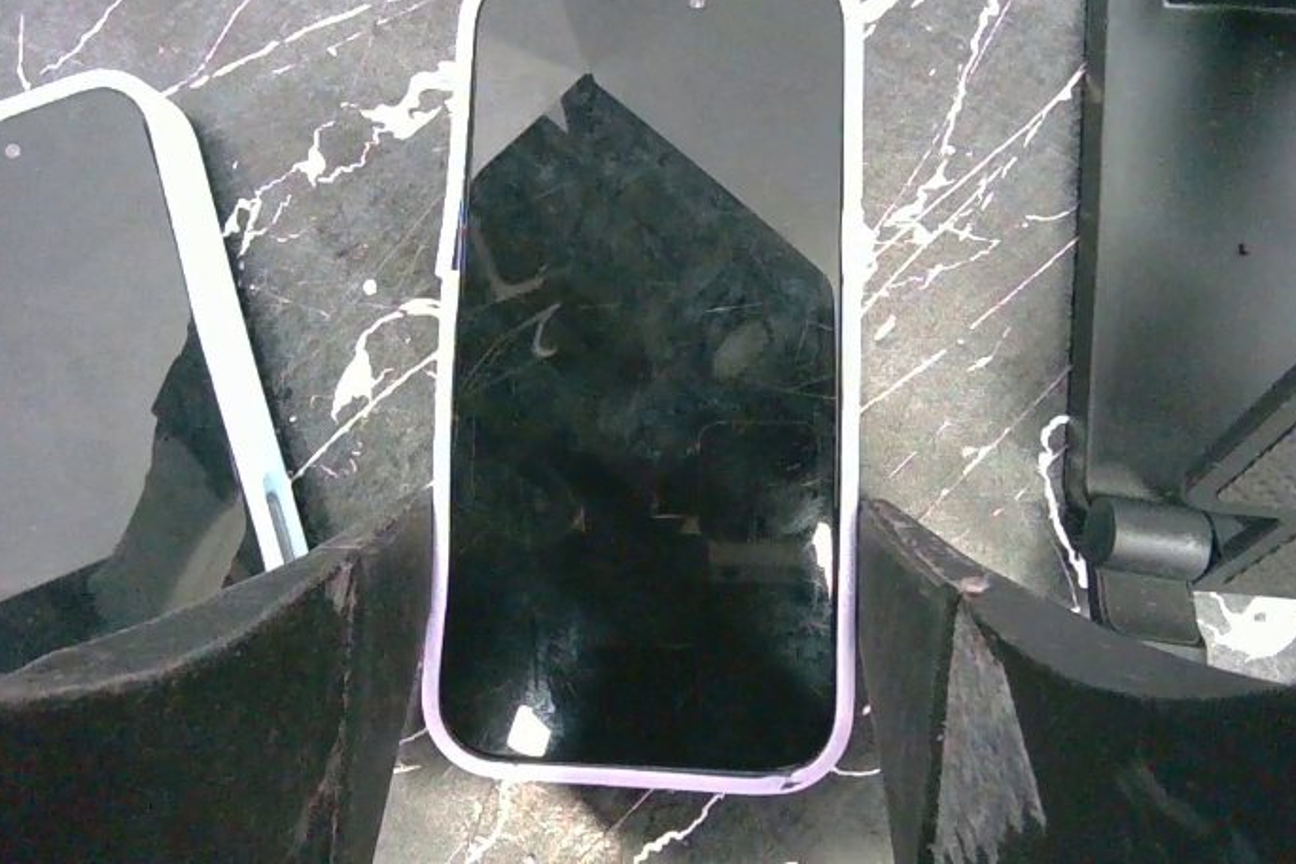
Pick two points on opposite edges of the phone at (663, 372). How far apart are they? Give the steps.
True span: about 7.5 cm
Endpoints: (439, 369), (857, 376)
Span in pixels = sqrt((857 - 439)^2 + (376 - 369)^2) = 418 px
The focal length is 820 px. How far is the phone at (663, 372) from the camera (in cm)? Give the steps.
Depth = focal length * true span / span in pixels = 820 * 7.5 / 418 = 14.7 cm
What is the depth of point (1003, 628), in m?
0.079
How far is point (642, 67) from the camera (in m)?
0.151
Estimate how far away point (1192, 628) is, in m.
0.131
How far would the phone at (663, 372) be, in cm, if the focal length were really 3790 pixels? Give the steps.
Depth = focal length * true span / span in pixels = 3790 * 7.5 / 418 = 68.0 cm
